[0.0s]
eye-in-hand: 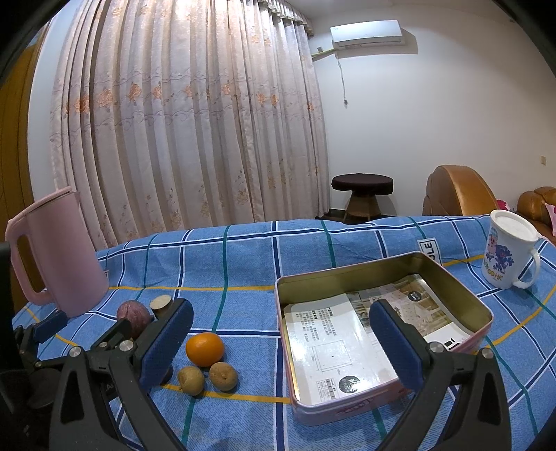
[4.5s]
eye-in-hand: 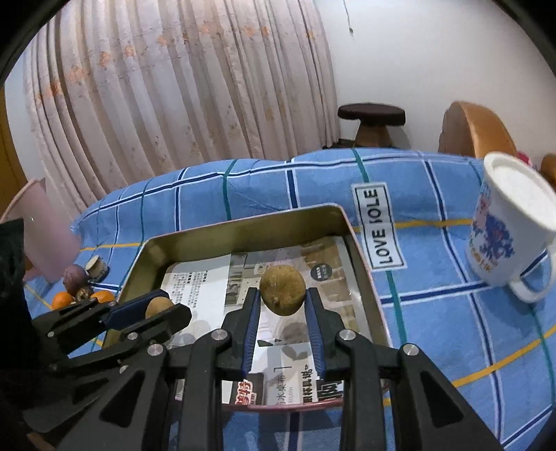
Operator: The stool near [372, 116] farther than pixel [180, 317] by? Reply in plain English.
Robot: Relative to pixel [180, 317], the stool near [372, 116] is further back by 125.8 cm.
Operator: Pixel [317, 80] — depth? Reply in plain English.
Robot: The camera is separated from pixel [317, 80] by 158.5 cm.
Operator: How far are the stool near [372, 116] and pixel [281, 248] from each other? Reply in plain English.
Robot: A straight line from the stool near [372, 116] to pixel [281, 248] would be 169.8 cm long.
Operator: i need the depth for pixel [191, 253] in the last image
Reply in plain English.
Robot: From the lens, pixel [191, 253] in the last image is about 21.5 cm away.
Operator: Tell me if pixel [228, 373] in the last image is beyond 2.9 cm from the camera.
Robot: Yes.
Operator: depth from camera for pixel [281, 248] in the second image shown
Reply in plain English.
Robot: The camera is separated from pixel [281, 248] in the second image shown by 21.3 cm.
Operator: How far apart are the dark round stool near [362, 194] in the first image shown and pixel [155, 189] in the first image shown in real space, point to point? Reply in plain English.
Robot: The dark round stool near [362, 194] in the first image shown and pixel [155, 189] in the first image shown sit about 168.4 cm from each other.
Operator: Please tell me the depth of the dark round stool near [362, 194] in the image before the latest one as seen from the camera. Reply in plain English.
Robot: In camera coordinates, the dark round stool near [362, 194] in the image before the latest one has a depth of 185.2 cm.
